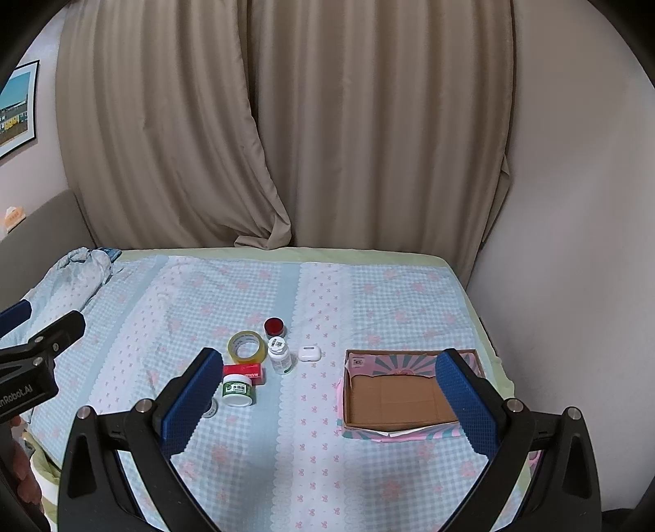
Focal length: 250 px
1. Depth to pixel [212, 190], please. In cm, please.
It's 81.3 cm away.
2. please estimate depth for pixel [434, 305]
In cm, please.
Roughly 74.4 cm from the viewpoint.
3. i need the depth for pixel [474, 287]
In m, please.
Roughly 0.997 m.
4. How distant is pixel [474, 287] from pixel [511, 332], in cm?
31.6 cm
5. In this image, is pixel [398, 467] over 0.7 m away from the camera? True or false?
False.
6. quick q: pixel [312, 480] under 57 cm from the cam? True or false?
True.
